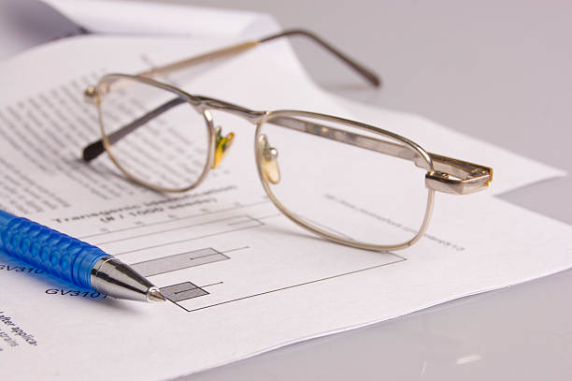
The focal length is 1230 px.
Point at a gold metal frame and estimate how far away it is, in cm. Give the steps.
Position in the image: (291, 120)
Edges: (86, 92), (490, 179)
Size in pixels = √((490 - 86)² + (179 - 92)²) = 413 px
True size ≈ 11.5 cm
Depth = focal length · true size / size in pixels = 1230 · 11.5 / 413 = 34.2 cm
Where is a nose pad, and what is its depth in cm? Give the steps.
Position in the image: (269, 161)
Edges: (263, 134), (275, 183)
Size in pixels = √((275 - 263)² + (183 - 134)²) = 50 px
True size ≈ 1.5 cm
Depth = focal length · true size / size in pixels = 1230 · 1.5 / 50 = 36.9 cm
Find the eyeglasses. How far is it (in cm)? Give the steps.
Position in the image: (285, 153)
Edges: (86, 97), (484, 187)
Size in pixels = √((484 - 86)² + (187 - 97)²) = 408 px
True size ≈ 13.0 cm
Depth = focal length · true size / size in pixels = 1230 · 13.0 / 408 = 39.2 cm
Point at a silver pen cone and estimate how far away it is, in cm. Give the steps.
Position in the image: (122, 282)
Edges: (92, 269), (164, 299)
Size in pixels = √((164 - 92)² + (299 - 269)²) = 78 px
True size ≈ 1.9 cm
Depth = focal length · true size / size in pixels = 1230 · 1.9 / 78 = 30.0 cm
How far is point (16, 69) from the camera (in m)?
0.46
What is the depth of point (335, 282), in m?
0.32
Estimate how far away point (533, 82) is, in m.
0.51
